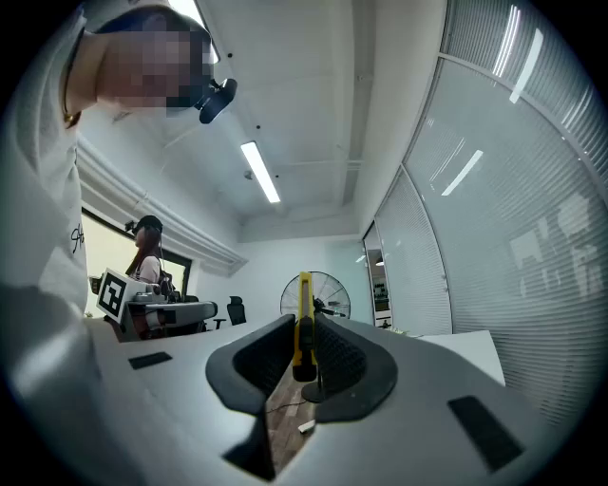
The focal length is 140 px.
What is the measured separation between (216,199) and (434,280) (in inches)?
151.56

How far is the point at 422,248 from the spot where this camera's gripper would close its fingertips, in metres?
1.514

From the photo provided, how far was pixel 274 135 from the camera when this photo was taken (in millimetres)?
1946

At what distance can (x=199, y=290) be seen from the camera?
2260 millimetres

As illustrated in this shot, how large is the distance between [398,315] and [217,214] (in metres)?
3.805

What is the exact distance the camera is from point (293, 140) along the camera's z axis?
2.058m

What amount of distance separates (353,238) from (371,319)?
1.792 metres

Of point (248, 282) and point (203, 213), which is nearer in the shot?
point (203, 213)

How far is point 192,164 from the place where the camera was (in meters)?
2.106

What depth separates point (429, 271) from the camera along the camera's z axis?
1.034 meters

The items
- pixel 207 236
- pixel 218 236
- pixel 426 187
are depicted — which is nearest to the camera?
pixel 426 187

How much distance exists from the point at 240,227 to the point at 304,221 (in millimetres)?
1766

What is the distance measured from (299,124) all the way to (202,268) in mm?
3057

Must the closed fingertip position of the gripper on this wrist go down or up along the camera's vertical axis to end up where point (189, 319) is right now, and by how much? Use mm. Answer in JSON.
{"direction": "down", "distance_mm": 48}

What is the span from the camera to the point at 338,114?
1644 millimetres

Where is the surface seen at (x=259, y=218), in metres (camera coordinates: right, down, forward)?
(-1.266, -0.673, 3.784)

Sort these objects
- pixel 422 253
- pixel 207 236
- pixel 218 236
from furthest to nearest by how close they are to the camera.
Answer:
pixel 218 236 > pixel 207 236 > pixel 422 253

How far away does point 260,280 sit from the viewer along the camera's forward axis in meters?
3.116

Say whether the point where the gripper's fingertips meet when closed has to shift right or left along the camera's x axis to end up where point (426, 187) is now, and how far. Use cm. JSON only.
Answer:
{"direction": "right", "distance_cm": 105.1}

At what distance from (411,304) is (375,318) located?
151.3 centimetres

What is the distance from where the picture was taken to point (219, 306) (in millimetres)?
2674

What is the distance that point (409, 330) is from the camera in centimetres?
127.6

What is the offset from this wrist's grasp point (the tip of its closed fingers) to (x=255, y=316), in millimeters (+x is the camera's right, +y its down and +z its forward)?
(-1104, 1542, 2720)

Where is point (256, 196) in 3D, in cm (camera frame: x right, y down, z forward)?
(-114.9, -110.8, 316.1)

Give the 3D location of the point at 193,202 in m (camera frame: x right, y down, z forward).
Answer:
(-2.101, -0.760, 2.215)

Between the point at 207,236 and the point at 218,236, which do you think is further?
the point at 218,236
